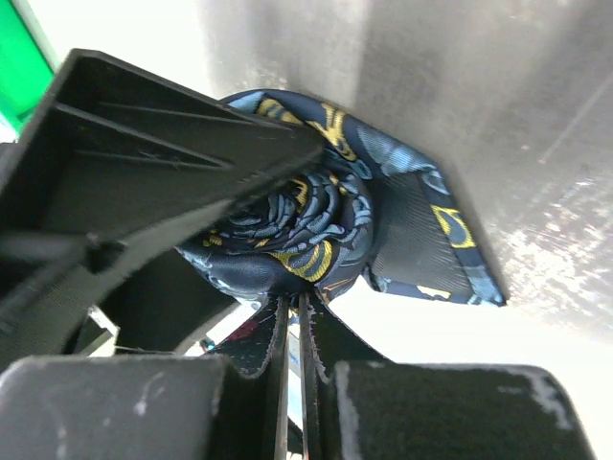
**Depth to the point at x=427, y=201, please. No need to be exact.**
Close to 5 inches.

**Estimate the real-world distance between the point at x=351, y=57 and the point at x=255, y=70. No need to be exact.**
Straight line: 2 inches.

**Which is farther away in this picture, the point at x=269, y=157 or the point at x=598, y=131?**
The farther one is the point at x=269, y=157.

